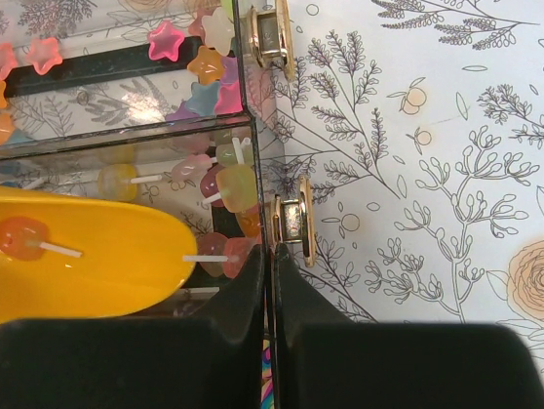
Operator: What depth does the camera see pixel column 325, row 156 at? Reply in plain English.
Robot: From the viewpoint of this photo, pixel column 325, row 156 is 7.7 inches away.
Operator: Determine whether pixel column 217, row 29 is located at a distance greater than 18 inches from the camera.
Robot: nope
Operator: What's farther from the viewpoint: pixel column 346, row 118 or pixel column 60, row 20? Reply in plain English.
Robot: From the camera's viewpoint, the farther of pixel column 346, row 118 and pixel column 60, row 20 is pixel column 60, row 20.
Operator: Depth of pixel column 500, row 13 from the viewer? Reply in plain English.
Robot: Measured from the camera, pixel column 500, row 13 is 7.0 inches away.
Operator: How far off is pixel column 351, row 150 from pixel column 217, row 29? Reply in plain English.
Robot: distance from pixel column 217, row 29 to pixel column 351, row 150 is roughly 3.8 inches
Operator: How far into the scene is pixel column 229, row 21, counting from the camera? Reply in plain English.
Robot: From the viewpoint of this photo, pixel column 229, row 21 is 7.9 inches away.
